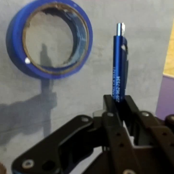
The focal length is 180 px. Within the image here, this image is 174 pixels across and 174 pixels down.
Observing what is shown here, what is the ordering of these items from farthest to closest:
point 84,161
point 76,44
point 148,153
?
point 76,44 → point 84,161 → point 148,153

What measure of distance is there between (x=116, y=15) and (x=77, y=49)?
0.085m

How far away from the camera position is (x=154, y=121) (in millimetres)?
118

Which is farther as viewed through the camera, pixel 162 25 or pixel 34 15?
pixel 162 25

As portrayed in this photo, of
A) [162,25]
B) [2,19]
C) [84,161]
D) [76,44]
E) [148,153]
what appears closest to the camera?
[148,153]

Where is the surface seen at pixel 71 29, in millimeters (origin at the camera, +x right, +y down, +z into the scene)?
(-21, -76, 234)

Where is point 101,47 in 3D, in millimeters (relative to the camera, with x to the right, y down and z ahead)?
(22, -60, 271)

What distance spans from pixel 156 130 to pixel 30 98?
179 millimetres

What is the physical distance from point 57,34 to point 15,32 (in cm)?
5.4

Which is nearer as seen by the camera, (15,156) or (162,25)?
(15,156)

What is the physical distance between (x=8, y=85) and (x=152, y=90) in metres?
0.270

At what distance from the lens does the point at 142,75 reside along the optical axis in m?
0.334

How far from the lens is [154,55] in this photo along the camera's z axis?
1.099ft

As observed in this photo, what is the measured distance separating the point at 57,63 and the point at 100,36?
0.078m

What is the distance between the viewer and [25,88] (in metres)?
0.231

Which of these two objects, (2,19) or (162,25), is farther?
(162,25)

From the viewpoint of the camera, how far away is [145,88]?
34.7 centimetres

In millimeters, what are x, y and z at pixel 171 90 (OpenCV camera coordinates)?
(665, 24, 1403)

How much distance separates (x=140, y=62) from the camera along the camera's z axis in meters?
0.321

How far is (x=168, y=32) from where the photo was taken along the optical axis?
0.335m

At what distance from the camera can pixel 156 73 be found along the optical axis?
35.2cm

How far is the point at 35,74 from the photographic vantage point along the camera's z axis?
0.231 meters
